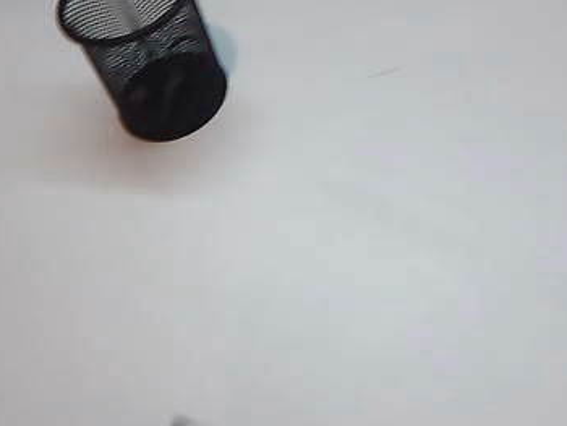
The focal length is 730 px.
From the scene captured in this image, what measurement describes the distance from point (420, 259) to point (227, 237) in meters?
0.116

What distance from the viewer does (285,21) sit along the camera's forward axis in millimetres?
548

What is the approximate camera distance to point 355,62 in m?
0.511

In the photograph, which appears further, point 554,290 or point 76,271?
point 76,271

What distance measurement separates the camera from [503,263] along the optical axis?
409mm

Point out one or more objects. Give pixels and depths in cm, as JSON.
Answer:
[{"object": "basket", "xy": [146, 39], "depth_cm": 43.5}]

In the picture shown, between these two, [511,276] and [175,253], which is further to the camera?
[175,253]

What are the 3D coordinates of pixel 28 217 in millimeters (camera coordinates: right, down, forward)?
(-175, 3, 497)

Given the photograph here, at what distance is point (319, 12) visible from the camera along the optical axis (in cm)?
54.7

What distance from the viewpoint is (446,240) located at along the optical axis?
0.423m

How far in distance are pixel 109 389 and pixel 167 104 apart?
18.9 cm

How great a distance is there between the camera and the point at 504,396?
371 mm

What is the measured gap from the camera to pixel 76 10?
1.537ft

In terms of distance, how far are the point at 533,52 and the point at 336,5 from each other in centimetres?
14.6

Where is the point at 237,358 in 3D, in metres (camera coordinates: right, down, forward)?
(-0.026, 0.080, 0.409)

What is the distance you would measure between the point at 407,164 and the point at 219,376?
0.170 metres

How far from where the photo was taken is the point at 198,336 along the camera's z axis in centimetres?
42.2

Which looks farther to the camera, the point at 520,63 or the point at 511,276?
the point at 520,63
